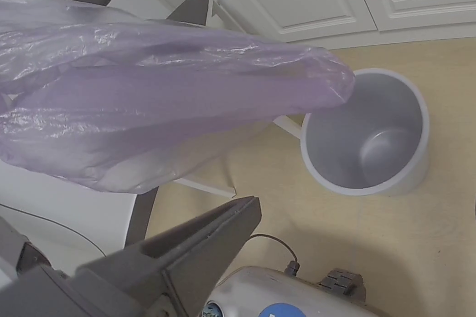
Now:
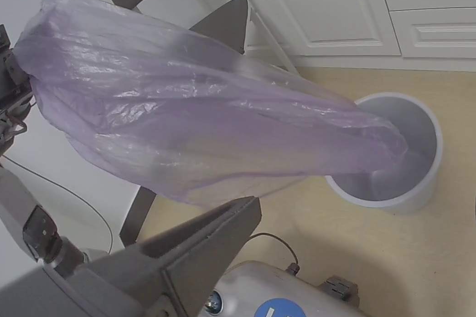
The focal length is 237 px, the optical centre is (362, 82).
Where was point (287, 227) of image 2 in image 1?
[283, 223]
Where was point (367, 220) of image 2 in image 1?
[362, 206]
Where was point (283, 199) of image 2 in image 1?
[275, 195]
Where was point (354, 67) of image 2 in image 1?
[331, 48]
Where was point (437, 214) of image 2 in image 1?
[434, 191]
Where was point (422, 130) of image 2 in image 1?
[407, 105]
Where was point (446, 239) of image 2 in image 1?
[446, 215]
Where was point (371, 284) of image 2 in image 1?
[376, 272]
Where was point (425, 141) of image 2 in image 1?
[410, 116]
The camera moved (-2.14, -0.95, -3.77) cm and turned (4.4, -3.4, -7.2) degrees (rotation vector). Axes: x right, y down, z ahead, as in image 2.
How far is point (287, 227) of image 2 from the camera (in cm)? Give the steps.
In image 1: (283, 223)
Lens distortion: too large to triangulate
Depth ~ 60.2 cm
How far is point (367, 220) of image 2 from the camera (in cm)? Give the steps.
In image 1: (362, 206)
Lens distortion: too large to triangulate
Depth ~ 55.5 cm
